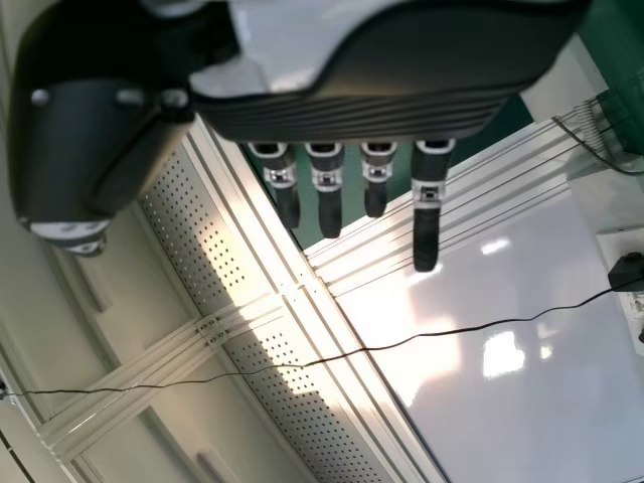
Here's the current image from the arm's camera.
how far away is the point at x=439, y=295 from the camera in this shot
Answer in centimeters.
The depth is 62 centimeters.
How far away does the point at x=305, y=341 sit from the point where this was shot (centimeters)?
About 73 centimeters from the camera.
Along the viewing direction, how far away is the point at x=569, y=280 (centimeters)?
Close to 53 centimeters.
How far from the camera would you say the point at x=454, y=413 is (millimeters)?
It's roughly 674 millimeters from the lens.
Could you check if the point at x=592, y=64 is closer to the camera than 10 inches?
No.
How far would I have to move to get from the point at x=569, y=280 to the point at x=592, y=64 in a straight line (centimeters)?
About 32 centimeters apart.
